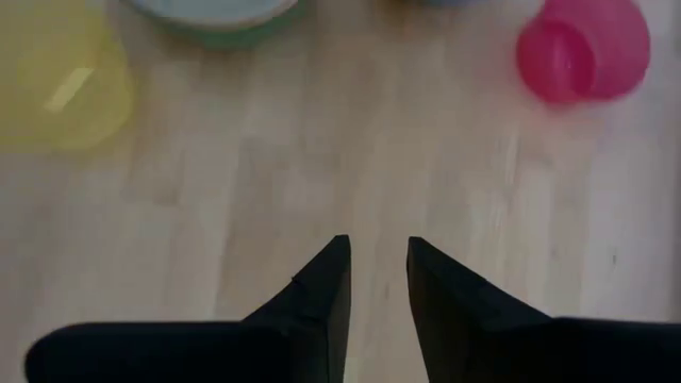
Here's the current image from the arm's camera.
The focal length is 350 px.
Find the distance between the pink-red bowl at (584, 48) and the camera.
Approximately 0.355 metres.

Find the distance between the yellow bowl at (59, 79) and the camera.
Approximately 0.272 metres.

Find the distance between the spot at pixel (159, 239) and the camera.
Approximately 0.281 metres.

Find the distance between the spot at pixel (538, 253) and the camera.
Approximately 0.337 metres.

